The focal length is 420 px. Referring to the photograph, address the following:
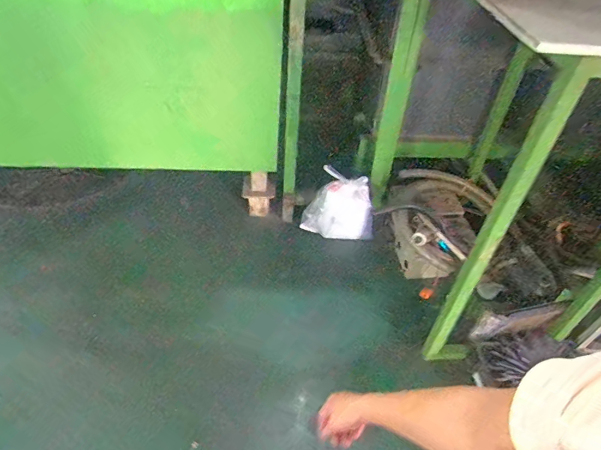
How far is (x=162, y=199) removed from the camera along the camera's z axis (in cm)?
201.3

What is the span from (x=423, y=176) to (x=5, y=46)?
176.8cm

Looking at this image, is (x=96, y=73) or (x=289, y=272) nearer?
(x=96, y=73)

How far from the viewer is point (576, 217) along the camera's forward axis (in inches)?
53.02

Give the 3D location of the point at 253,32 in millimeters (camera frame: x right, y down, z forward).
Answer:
(-159, -650, 1415)

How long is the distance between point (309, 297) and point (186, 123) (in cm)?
96.4

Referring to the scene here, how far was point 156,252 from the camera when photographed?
2071 mm

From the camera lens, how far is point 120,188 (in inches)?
77.18

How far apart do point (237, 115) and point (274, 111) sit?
0.16 meters

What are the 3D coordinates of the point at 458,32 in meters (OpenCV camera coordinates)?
(0.473, -0.576, 1.254)

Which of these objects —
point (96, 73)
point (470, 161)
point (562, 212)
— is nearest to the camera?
point (562, 212)

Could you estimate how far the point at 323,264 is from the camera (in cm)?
200.3

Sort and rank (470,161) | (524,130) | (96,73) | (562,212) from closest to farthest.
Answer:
1. (562,212)
2. (96,73)
3. (524,130)
4. (470,161)

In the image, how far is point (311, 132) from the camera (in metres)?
1.97

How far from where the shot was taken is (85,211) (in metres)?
1.94

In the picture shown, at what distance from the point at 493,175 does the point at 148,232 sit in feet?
5.94

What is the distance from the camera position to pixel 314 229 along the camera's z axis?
200.2 centimetres

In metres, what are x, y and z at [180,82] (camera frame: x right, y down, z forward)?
(-0.477, -0.566, 1.666)

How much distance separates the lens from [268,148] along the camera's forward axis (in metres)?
1.84

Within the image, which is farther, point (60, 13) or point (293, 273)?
point (293, 273)

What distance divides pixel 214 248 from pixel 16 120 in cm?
99.6

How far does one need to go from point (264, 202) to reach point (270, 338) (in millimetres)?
653

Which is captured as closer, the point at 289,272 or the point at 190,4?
the point at 190,4
